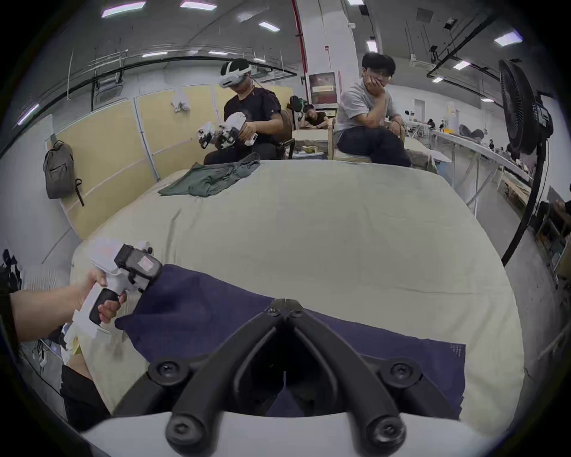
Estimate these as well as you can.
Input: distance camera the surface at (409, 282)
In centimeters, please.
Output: It's 23.6cm away.
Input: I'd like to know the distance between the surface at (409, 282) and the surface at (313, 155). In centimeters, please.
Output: 158.3cm
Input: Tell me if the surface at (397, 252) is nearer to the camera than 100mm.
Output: No
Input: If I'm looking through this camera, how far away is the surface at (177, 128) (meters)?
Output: About 1.352m from the camera.
